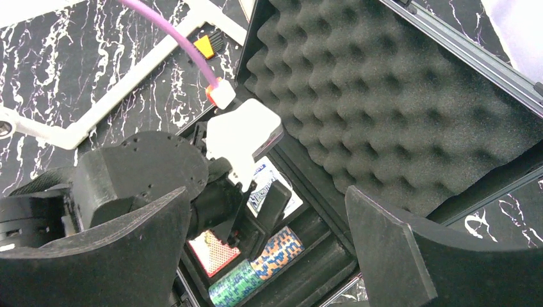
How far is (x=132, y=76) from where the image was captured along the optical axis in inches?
20.70

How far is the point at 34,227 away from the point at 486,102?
32.2 cm

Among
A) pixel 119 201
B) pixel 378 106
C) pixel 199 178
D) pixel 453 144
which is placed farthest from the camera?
pixel 378 106

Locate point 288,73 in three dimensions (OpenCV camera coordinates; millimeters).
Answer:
(21, -108, 360)

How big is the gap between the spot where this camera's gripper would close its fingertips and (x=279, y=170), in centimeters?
25.3

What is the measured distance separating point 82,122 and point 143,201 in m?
0.473

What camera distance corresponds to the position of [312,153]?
0.367 m

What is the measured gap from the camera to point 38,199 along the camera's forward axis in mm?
179

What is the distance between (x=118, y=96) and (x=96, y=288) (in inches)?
21.29

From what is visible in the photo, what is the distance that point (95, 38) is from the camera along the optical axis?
24.14 inches

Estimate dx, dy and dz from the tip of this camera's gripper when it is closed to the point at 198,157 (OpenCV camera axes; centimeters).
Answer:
(-4.7, -1.8, 3.5)

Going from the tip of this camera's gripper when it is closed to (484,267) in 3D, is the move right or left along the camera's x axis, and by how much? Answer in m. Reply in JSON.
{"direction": "right", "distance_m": 0.042}

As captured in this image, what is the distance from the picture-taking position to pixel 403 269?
84 mm

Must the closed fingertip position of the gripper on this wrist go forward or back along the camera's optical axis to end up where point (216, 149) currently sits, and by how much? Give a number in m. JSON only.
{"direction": "forward", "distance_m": 0.087}

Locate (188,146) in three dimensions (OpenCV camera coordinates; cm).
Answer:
(-5.6, -0.7, 18.6)

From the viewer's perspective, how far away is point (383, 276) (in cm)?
9.9

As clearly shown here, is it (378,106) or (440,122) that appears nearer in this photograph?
(440,122)

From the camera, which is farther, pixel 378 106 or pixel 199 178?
pixel 378 106

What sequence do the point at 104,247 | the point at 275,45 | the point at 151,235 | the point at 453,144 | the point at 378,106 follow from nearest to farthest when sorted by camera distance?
the point at 104,247, the point at 151,235, the point at 453,144, the point at 378,106, the point at 275,45

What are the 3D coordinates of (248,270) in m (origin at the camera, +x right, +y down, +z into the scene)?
(-0.031, 0.147, 0.354)

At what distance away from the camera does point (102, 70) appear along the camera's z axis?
579 millimetres

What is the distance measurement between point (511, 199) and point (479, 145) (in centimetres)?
19.9

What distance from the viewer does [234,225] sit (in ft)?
0.914

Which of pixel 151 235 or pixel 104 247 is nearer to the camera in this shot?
pixel 104 247

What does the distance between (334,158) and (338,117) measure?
0.171 ft

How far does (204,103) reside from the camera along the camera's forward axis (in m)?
0.498

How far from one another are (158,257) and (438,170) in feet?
0.813
